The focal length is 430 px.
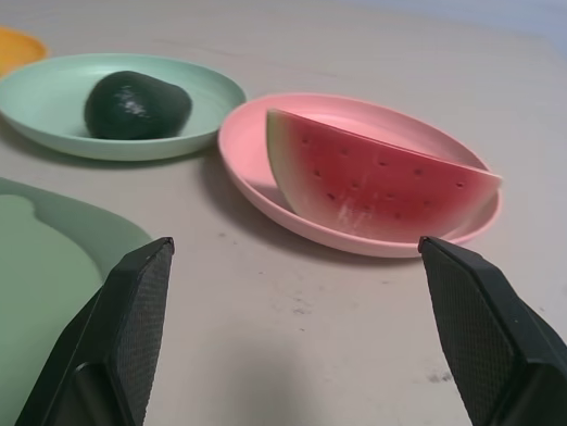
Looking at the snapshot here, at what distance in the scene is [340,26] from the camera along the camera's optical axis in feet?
2.42

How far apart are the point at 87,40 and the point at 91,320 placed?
1.717ft

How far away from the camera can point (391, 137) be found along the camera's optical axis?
366mm

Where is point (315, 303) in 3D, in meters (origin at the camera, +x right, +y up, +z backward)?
(0.016, -0.047, -0.220)

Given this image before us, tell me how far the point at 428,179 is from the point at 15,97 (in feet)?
1.00

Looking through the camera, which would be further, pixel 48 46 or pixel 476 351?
pixel 48 46

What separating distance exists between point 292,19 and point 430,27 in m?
0.28

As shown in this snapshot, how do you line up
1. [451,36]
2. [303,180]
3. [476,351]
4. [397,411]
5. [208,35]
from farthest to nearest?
[451,36] → [208,35] → [303,180] → [397,411] → [476,351]

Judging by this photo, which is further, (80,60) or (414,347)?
(80,60)

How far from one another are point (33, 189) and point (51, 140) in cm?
4.0

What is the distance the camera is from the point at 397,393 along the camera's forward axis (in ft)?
0.61

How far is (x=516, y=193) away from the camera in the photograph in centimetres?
34.6

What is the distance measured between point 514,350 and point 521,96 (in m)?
0.57

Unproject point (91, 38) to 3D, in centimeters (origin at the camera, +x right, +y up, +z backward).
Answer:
(-23.7, 21.5, -52.0)

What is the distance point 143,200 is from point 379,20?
72.0 cm

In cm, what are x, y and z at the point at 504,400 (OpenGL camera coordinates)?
(4.2, -3.6, -8.1)

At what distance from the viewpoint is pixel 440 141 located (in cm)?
35.1

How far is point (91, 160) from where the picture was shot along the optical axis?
0.29m

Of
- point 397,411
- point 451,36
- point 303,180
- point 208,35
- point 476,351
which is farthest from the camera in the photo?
point 451,36

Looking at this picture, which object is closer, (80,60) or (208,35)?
(80,60)

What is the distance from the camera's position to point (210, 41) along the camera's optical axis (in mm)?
570

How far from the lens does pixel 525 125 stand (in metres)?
0.48

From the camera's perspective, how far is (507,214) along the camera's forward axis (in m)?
0.32
